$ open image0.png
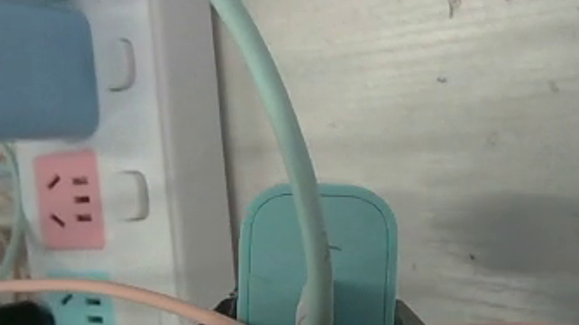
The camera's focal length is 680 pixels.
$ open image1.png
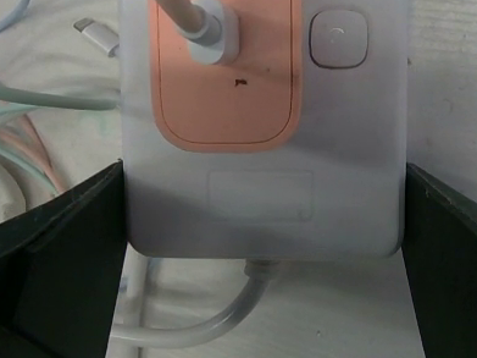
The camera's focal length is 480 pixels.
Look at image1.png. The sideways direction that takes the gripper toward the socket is right.
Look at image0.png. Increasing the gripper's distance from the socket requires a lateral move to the right.
